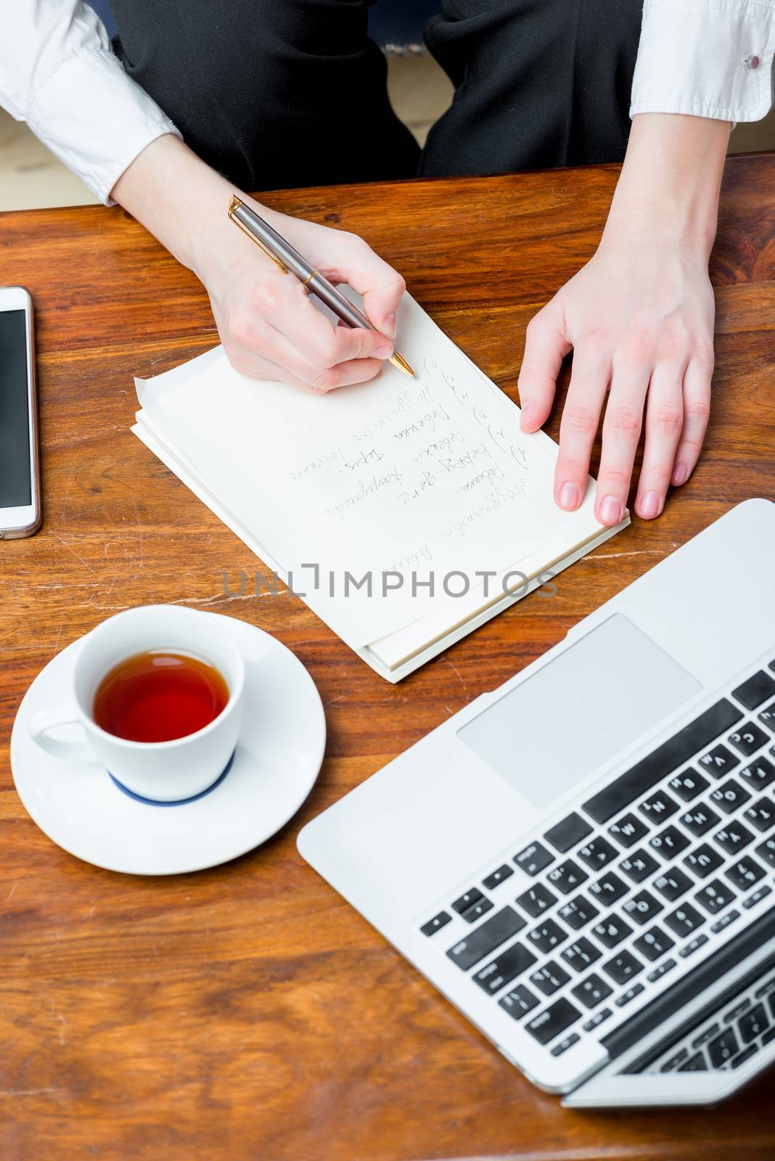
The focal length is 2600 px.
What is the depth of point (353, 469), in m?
1.390
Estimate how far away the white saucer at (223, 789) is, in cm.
129.7
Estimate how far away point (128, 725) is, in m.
1.271
